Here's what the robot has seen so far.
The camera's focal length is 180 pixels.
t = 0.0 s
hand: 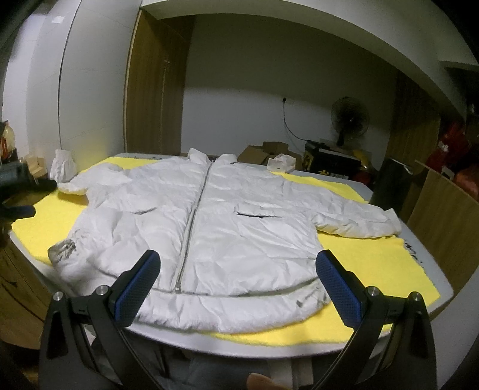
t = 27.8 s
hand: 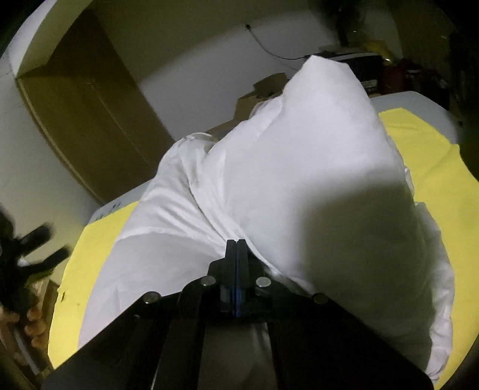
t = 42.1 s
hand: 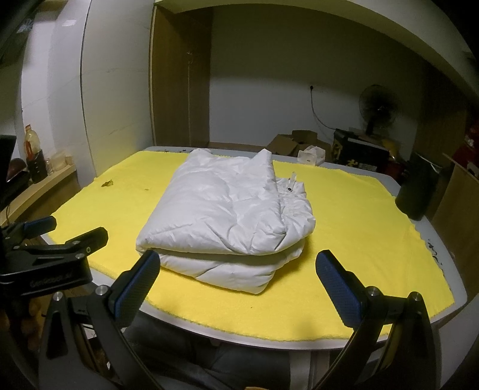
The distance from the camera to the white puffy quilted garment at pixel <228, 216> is 34.2 centimetres.
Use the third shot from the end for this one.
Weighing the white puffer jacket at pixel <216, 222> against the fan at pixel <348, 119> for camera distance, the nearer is the white puffer jacket.
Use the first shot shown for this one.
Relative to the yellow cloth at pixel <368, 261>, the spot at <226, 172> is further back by 35.0 centimetres.
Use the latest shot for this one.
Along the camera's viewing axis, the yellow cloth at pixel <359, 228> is 49.9 centimetres out.
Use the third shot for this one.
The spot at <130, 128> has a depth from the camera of 91.6 centimetres.
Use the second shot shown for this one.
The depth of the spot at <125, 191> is 102.2 centimetres.
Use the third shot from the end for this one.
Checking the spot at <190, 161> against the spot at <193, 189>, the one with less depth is the spot at <193, 189>.
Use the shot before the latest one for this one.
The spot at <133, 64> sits 118.9 centimetres from the camera.
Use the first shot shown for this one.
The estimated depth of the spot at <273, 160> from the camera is 83.6 centimetres.
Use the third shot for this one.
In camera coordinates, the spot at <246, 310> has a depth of 30.6 centimetres.
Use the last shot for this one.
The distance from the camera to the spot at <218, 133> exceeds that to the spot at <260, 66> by 59.1 centimetres.
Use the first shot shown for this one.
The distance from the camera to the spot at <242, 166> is 75.7 centimetres.
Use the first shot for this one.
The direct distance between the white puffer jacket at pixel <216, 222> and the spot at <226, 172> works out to 33.7 centimetres.
